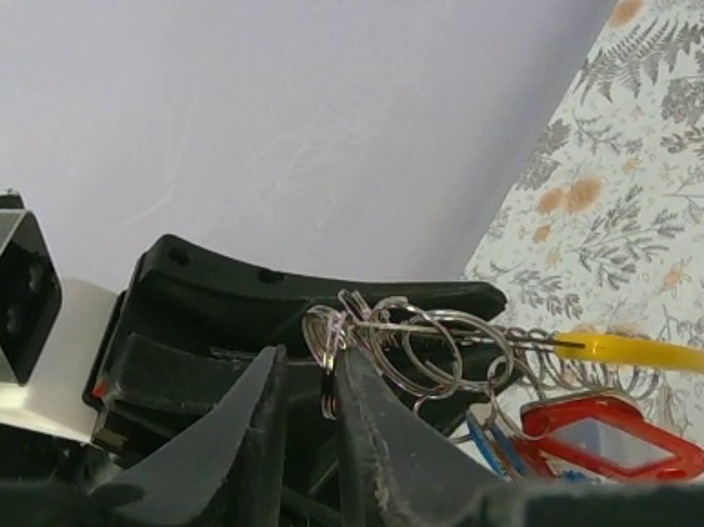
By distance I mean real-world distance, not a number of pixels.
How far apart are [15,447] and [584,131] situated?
64.2 cm

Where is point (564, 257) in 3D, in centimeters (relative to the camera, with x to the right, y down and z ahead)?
(19.8, -0.6, 67.7)

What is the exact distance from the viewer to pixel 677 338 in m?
0.536

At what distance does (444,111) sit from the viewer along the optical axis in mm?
829

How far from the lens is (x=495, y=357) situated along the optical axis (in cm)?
20.9

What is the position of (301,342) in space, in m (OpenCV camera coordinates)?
(-0.018, 0.028, 0.250)

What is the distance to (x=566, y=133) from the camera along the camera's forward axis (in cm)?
76.6

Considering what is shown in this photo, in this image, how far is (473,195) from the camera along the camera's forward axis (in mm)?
866

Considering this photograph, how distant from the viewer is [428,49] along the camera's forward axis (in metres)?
0.807

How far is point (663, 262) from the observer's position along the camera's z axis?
583mm

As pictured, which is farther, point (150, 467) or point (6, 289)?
point (6, 289)

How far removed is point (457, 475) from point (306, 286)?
0.548ft

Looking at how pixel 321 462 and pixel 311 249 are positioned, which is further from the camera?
pixel 311 249

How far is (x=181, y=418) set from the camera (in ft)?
0.675

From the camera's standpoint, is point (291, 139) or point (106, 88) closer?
point (106, 88)

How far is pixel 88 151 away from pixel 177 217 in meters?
0.109

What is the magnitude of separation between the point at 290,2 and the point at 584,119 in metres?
0.328

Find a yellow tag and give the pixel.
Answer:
(628, 353)
